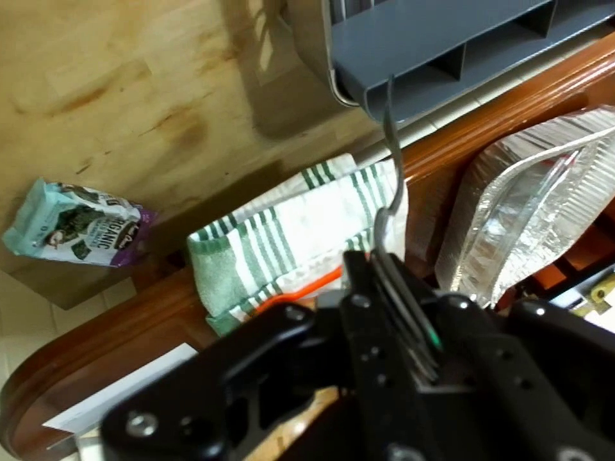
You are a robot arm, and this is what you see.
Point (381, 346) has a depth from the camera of 4.0 inches.
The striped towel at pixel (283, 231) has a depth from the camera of 18.5 inches.
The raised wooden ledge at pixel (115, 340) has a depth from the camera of 18.2 inches.
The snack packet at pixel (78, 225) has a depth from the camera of 18.9 inches.
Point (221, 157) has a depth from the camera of 22.1 inches.
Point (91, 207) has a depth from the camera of 18.5 inches.
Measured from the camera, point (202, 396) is 3.5 inches away.
